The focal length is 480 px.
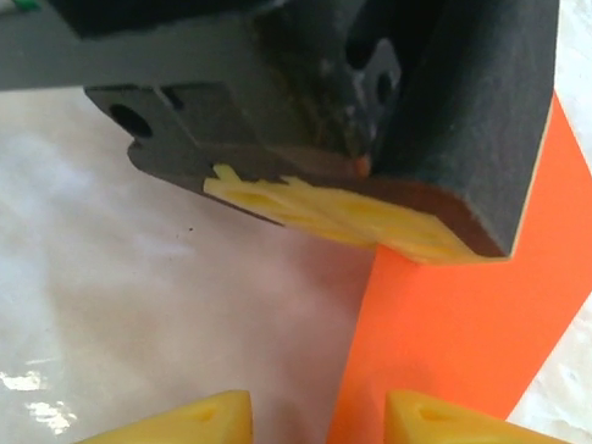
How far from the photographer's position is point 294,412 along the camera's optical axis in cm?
11.8

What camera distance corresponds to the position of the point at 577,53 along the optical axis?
260mm

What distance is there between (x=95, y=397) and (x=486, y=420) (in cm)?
7.9

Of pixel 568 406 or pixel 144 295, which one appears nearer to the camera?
pixel 144 295

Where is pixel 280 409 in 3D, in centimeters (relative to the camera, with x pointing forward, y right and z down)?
(11.7, -0.4, 4.6)

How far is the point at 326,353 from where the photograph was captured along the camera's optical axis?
12.8cm

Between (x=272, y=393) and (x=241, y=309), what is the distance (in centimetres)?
2.2

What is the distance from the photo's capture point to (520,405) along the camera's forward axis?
0.474 ft

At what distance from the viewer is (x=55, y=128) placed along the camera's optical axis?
12.6 centimetres

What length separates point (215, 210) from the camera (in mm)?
133

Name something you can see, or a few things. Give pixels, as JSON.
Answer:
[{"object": "sheet", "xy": [476, 322]}]

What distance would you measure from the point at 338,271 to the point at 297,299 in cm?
1.6

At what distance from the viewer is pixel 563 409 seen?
5.92 inches

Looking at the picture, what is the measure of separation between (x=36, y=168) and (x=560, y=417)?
0.170 meters

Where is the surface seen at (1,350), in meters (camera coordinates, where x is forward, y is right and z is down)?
(0.101, -0.061, 0.027)

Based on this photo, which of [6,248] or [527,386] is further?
[527,386]

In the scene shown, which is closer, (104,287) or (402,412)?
(402,412)

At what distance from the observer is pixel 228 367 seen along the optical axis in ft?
0.382
